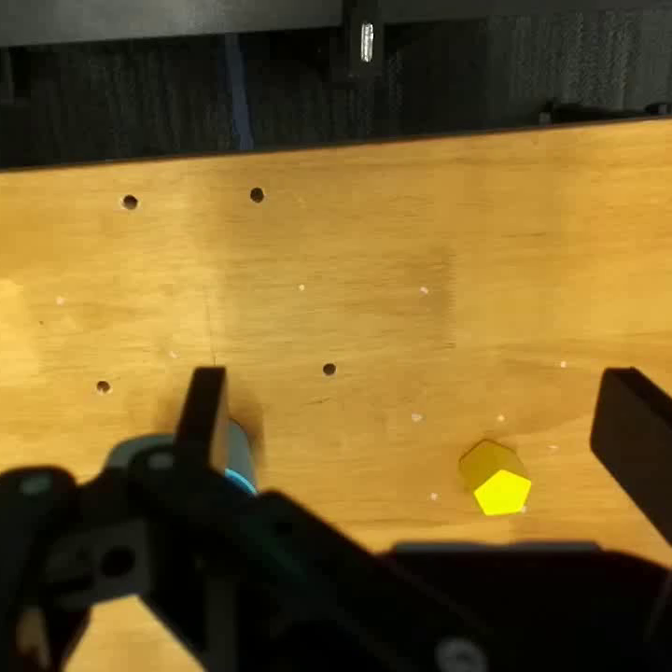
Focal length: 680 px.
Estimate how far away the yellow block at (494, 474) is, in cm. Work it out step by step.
Actual size: about 5.7 cm
Edges: (474, 446), (519, 510)
Size in pixels = sqrt((519 - 474)^2 + (510 - 446)^2) = 78 px
Distance = focal length * actual size / size in pixels = 680 * 5.7 / 78 = 49.7 cm
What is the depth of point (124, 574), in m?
0.115
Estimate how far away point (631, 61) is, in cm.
124.5
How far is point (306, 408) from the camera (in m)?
0.503
